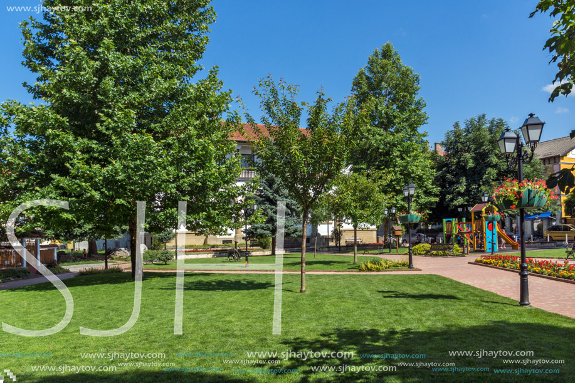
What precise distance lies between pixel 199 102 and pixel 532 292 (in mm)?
14718

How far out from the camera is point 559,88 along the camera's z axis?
412 cm

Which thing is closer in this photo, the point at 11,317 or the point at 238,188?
the point at 11,317

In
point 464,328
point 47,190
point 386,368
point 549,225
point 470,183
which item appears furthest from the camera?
point 549,225

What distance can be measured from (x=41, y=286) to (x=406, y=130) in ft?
103

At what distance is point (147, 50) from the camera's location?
15.5 metres

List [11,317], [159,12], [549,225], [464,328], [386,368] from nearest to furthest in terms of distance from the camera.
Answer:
[386,368] < [464,328] < [11,317] < [159,12] < [549,225]

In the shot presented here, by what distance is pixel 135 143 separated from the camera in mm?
13492

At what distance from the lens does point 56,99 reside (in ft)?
48.1

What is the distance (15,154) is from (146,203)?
5431mm

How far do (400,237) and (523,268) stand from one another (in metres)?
43.0

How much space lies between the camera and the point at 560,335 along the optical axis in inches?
250

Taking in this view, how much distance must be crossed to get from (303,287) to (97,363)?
7423 mm

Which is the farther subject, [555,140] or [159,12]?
[555,140]

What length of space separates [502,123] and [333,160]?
37.9 metres

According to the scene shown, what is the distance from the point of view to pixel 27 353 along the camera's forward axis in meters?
6.25

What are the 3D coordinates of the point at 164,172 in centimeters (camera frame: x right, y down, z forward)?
(-469, -72, 1379)

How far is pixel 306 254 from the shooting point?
1251 inches

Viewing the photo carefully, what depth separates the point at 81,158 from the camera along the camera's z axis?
14039 mm

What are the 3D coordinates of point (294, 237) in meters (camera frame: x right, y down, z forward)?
(0.63, 4.18, 33.03)

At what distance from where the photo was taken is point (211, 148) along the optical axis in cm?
1500

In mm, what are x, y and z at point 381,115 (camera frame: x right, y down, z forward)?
(9268, -7476, 35625)

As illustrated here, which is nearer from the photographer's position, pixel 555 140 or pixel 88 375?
pixel 88 375
